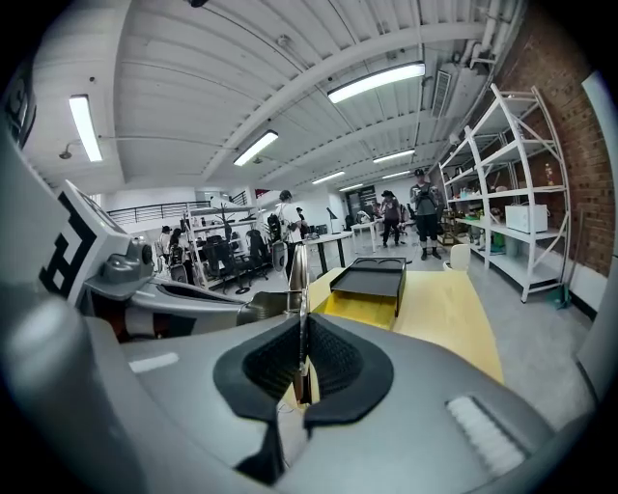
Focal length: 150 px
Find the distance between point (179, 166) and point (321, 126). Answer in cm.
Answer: Roughly 1033 cm
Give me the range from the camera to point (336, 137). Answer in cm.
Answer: Roughly 955 cm
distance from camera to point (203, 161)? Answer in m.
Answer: Roughly 8.50 m
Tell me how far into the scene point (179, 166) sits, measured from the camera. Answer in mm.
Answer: Roughly 7803 mm
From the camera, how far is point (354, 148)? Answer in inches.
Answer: Roughly 454 in
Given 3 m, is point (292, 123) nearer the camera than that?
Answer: No
